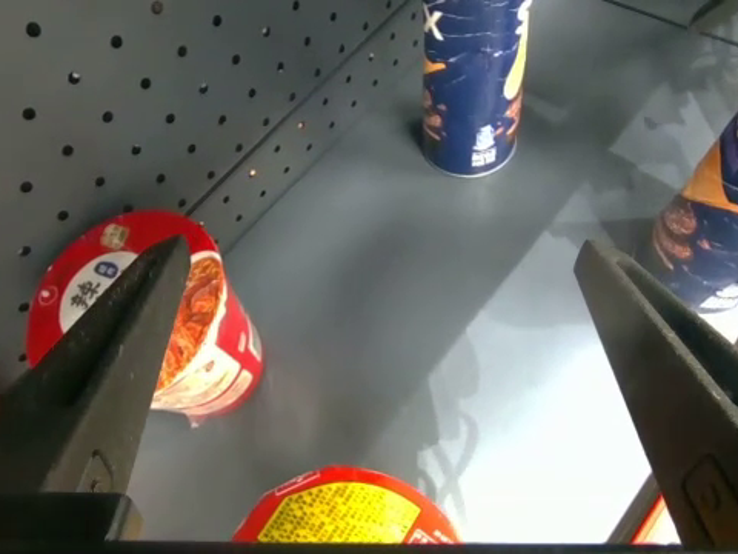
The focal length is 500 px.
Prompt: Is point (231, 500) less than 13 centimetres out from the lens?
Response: No

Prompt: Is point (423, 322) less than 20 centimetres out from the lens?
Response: No

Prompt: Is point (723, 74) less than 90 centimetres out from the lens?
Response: Yes

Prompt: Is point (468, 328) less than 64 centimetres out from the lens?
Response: Yes

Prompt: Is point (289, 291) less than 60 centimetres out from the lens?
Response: Yes

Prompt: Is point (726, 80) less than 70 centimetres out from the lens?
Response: Yes

